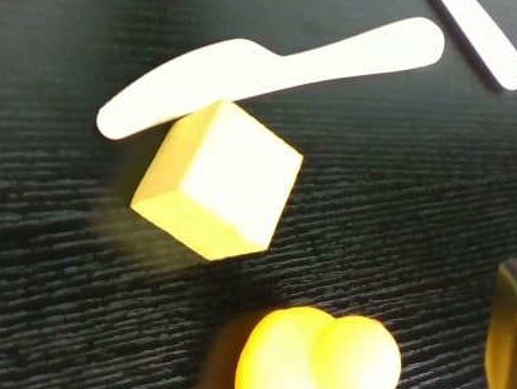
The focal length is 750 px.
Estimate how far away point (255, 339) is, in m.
0.248
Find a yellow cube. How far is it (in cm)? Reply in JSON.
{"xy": [215, 189], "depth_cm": 22.3}
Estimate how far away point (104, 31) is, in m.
0.261
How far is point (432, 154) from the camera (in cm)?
33.8
